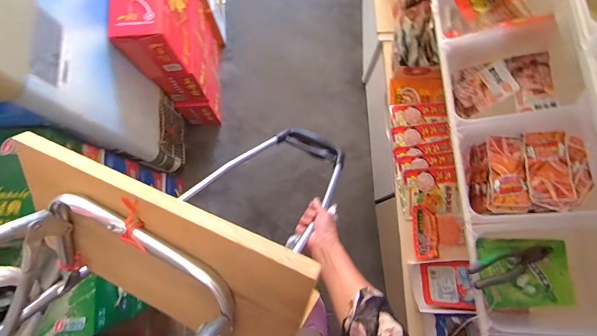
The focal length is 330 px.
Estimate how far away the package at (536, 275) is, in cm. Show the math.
Edges: (472, 276), (571, 276)
Physical size ≈ 20.4 cm
Size in the image = 571 − 472 = 99 px
Depth = focal length × physical size ÷ size in the image = 330 × 20.4 ÷ 99 = 68.0 cm
